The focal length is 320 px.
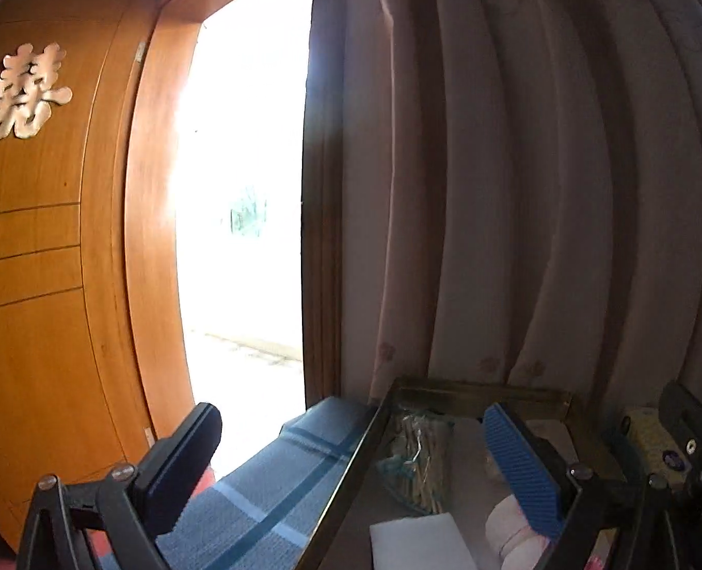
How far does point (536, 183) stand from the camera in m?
0.23

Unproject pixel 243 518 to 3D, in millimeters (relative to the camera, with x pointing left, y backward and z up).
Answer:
(75, -163, -157)

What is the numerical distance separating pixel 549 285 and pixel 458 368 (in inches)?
4.60

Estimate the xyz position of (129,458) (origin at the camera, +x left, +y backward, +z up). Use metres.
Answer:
(0.736, -0.733, -0.549)

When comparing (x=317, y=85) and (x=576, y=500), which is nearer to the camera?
(x=576, y=500)

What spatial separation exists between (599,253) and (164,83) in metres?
1.24

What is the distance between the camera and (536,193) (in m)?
0.23

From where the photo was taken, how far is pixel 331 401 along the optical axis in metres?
0.35

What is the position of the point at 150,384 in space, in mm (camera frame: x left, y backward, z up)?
(658, -850, -309)

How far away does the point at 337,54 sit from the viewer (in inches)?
13.20

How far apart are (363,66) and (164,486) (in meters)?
0.41

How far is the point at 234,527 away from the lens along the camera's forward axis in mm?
154

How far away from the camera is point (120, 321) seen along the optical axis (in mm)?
756

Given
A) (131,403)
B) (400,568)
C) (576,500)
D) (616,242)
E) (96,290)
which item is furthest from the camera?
(131,403)

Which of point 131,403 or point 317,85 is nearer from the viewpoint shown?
point 317,85

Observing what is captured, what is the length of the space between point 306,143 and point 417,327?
0.27 metres

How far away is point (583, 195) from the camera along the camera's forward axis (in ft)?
0.63

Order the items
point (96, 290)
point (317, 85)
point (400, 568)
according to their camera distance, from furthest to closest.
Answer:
point (96, 290) > point (317, 85) > point (400, 568)

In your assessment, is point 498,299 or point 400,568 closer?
point 400,568

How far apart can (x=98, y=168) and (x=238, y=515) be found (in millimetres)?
951

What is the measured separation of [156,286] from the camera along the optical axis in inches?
34.61

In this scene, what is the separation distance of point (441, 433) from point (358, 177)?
27.6 centimetres

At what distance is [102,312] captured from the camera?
2.284 ft
